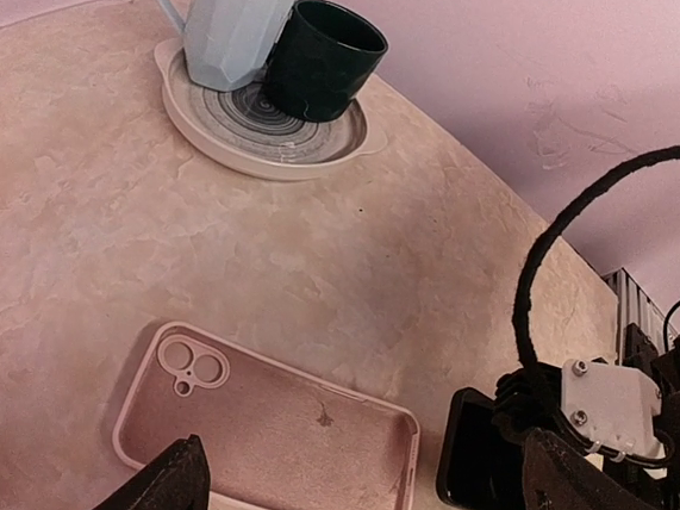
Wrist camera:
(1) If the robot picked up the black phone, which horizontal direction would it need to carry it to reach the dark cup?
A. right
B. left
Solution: B.
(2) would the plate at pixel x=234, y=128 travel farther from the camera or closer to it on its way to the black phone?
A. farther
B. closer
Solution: B.
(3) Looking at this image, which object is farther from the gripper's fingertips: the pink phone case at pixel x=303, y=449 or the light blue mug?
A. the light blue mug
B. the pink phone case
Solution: A.
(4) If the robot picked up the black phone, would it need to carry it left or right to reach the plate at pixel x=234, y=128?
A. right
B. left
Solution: B.
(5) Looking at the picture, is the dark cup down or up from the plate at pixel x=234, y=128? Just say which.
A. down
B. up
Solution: B.
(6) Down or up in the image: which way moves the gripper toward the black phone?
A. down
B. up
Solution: A.
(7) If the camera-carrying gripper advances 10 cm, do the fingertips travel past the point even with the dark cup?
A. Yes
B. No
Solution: B.
